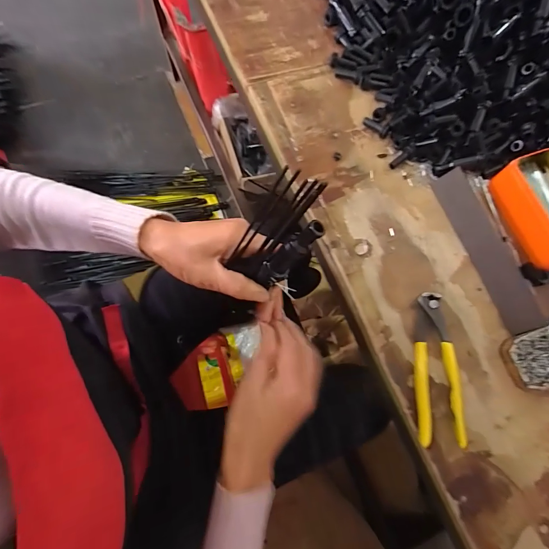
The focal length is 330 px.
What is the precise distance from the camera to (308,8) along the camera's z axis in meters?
0.52

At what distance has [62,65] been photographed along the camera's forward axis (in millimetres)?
1327

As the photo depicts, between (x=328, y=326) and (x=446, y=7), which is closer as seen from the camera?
(x=446, y=7)

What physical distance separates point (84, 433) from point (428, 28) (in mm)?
638

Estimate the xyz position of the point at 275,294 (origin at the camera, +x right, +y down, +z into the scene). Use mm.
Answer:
(2, 19, 294)

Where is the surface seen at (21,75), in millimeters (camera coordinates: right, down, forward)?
(-921, -719, 1286)

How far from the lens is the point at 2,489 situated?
0.641ft

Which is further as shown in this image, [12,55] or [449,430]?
[12,55]

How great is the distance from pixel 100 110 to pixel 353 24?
3.755 feet

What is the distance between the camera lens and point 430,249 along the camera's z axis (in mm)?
409

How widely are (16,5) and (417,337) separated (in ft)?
6.25

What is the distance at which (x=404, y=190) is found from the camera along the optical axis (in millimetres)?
435

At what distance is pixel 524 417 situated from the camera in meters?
0.34

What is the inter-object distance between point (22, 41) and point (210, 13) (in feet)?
4.19

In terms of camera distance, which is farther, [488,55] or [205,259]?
[488,55]

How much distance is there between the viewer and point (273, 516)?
0.58 meters

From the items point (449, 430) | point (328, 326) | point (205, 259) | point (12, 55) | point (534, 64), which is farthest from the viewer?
point (12, 55)

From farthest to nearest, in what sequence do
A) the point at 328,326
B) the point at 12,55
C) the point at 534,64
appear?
the point at 12,55, the point at 328,326, the point at 534,64

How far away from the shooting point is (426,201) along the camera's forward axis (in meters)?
0.43

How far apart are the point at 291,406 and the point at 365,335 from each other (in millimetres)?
129

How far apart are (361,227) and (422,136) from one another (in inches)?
5.76

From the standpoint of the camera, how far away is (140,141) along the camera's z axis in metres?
1.29

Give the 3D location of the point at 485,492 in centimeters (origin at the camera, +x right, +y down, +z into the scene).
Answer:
(22.1, 22.9, 32.0)
